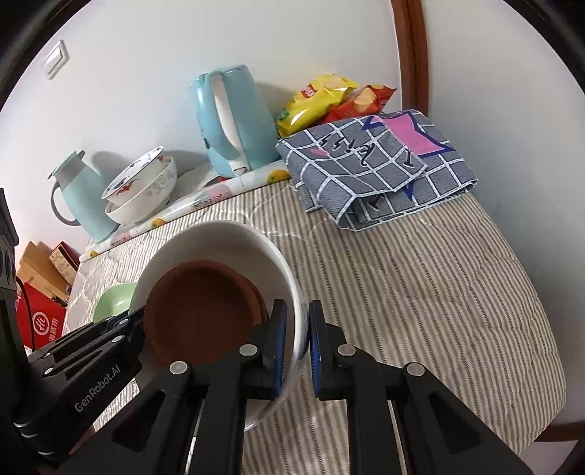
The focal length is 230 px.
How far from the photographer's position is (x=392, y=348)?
0.616 ft

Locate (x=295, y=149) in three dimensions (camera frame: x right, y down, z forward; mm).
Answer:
(-2, -141, 297)

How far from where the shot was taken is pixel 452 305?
0.641 ft

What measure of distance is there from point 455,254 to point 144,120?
650mm

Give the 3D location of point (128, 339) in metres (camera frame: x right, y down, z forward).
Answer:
(-0.093, 0.050, 0.091)

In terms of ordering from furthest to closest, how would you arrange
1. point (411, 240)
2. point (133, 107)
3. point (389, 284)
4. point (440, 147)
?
point (133, 107) → point (440, 147) → point (411, 240) → point (389, 284)

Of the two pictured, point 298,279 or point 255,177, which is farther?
point 255,177

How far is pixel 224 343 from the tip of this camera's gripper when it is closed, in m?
0.05

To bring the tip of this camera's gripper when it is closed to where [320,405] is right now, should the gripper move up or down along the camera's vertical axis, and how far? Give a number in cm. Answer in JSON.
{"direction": "down", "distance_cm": 10.7}

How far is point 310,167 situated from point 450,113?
39.3 cm

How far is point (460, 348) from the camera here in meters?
0.17

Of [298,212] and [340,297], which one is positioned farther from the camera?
[298,212]

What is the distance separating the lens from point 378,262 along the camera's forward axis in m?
0.24

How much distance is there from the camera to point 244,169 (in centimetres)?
36.9

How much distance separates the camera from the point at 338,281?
24.3cm

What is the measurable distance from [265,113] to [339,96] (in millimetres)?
139

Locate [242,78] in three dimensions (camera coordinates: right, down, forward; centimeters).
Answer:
(-9.0, -28.1, 28.5)

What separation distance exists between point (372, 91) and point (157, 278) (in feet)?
1.35

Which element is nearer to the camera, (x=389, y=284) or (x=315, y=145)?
(x=389, y=284)

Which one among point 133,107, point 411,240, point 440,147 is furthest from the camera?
point 133,107

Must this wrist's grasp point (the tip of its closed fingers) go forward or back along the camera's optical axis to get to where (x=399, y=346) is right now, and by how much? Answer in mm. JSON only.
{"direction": "forward", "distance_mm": 57}

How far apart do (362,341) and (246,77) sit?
418 millimetres

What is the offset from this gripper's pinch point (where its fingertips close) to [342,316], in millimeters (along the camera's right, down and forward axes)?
(44, 32, 90)

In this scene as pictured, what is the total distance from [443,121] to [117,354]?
2.110 feet

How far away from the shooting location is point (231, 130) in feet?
1.05

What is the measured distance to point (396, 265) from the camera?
238 mm

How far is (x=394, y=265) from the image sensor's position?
239 millimetres
